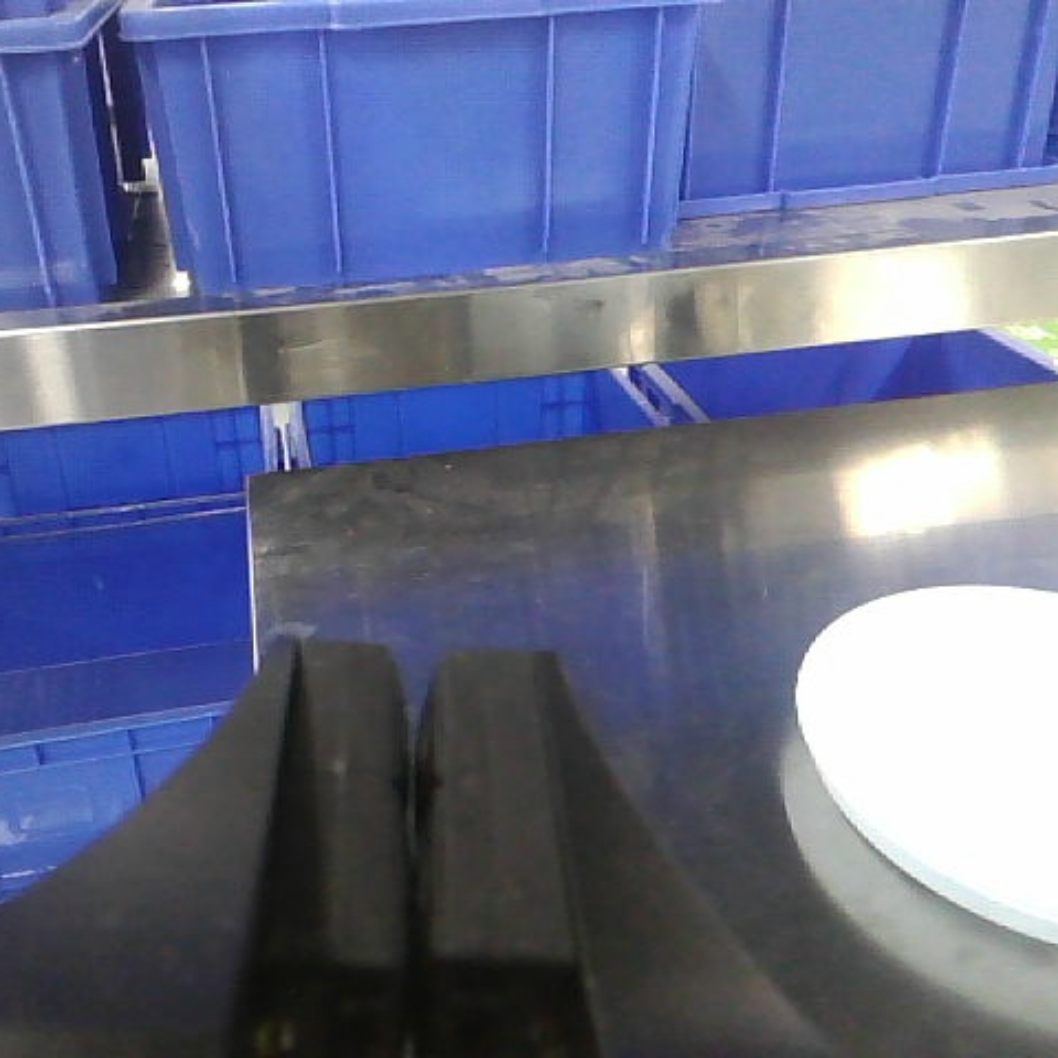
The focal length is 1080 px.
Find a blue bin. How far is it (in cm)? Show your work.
Position in the image: (349, 142)
Endpoints: (155, 146), (682, 146)
Size in pixels = 682 - 155 = 527 px
Real size ~ 32.3 cm
Depth = focal length * real size / size in pixels = 1080 * 32.3 / 527 = 66.2 cm
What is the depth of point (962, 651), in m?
0.471
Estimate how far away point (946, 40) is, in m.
0.772
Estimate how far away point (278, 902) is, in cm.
7.8
